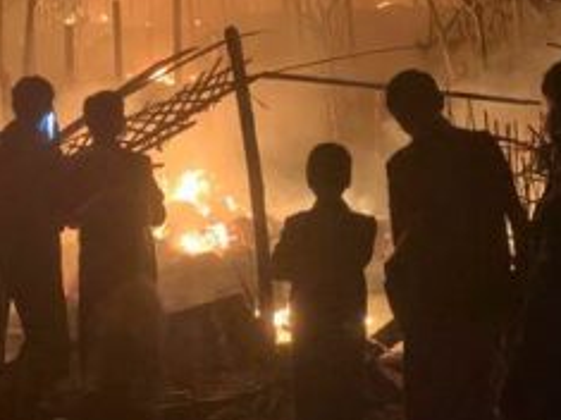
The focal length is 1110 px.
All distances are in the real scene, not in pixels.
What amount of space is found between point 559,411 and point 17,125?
395 cm

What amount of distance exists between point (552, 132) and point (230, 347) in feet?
17.8

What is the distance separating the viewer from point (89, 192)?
636 cm

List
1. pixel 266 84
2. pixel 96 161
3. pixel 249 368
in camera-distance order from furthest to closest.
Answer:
1. pixel 266 84
2. pixel 249 368
3. pixel 96 161

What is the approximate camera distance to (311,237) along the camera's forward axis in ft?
18.4

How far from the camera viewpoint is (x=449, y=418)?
532 centimetres

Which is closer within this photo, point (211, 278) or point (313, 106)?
point (211, 278)

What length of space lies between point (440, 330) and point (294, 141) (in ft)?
110

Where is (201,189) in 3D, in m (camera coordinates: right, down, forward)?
(-2.11, -0.53, 29.53)

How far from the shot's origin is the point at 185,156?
3409cm

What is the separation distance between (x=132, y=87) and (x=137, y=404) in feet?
12.2

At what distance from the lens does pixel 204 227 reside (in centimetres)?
2555

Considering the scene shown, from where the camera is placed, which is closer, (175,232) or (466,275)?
(466,275)

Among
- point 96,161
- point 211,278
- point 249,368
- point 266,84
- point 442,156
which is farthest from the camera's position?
point 266,84

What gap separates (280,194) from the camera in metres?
33.9

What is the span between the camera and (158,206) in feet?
21.8

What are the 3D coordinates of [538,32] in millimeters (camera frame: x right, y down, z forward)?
(7029, -4981, 32912)

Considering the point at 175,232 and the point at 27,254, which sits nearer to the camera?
the point at 27,254

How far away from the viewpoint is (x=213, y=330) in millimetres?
9185

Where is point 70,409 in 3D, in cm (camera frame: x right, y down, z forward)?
(-140, 133, 730)

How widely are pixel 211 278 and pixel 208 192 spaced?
7.75 metres

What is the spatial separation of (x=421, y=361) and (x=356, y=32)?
46899 mm

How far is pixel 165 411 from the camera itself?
7.49m
